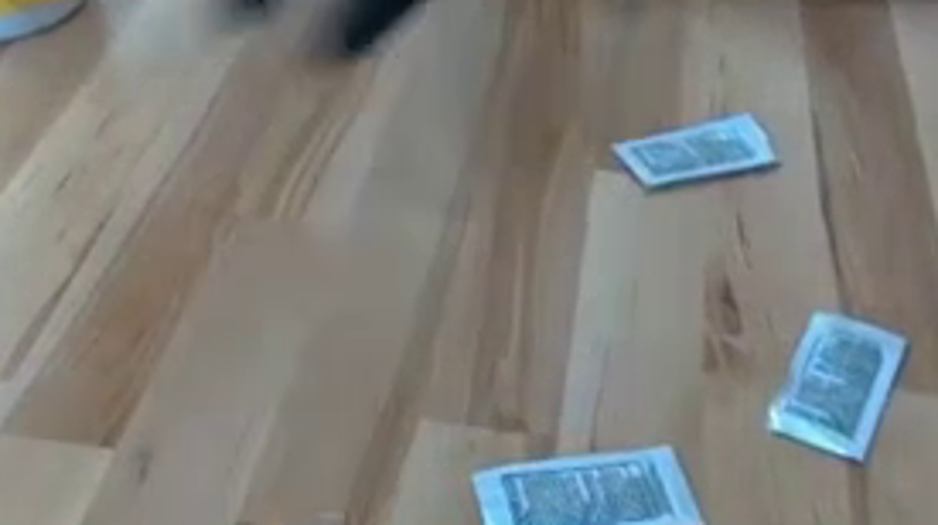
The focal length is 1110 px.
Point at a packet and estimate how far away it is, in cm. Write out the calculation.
Position in the image: (588, 496)
Edges: (480, 515), (686, 486)
Span in the image = sqrt((686 - 480)^2 + (515 - 486)^2) = 208 px
Real span ≈ 6.2 cm
Distance = focal length * real span / span in the image = 1110 * 6.2 / 208 = 33.1 cm
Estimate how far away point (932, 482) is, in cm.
33.2
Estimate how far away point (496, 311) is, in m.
0.381
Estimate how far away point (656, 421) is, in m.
0.348
